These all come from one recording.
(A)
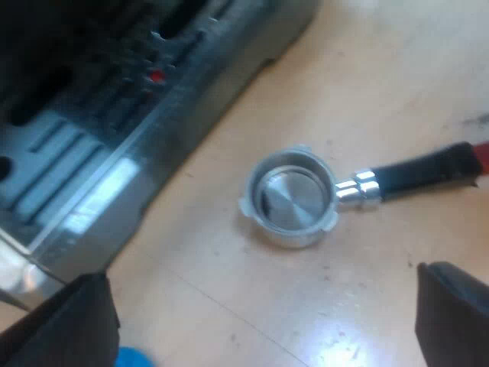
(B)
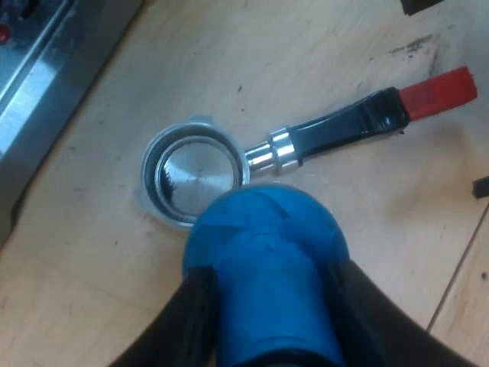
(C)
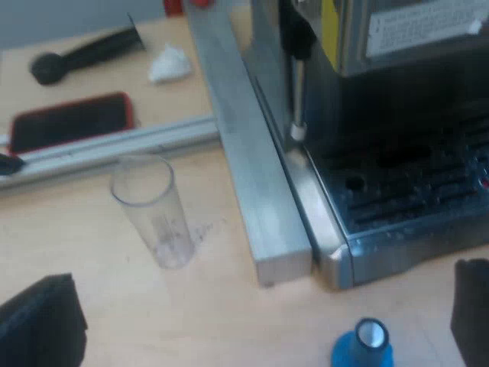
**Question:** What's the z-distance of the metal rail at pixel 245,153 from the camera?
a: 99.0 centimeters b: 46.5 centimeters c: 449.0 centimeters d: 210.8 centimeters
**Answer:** b

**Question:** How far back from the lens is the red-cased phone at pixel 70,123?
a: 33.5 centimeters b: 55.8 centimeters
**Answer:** b

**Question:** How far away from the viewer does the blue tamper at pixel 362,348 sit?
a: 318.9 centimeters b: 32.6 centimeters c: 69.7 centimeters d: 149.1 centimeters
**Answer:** b

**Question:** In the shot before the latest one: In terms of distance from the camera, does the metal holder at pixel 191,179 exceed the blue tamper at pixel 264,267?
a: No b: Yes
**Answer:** b

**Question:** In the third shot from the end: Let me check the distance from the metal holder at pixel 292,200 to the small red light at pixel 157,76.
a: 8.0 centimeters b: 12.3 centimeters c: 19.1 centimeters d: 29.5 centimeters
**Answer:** b

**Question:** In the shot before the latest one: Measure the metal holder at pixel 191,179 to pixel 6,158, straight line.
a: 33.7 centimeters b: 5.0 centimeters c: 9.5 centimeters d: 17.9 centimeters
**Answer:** c

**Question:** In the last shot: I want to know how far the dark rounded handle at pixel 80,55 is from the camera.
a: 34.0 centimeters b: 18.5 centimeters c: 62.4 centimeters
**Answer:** c

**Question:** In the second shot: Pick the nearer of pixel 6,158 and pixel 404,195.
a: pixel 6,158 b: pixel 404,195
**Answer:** a

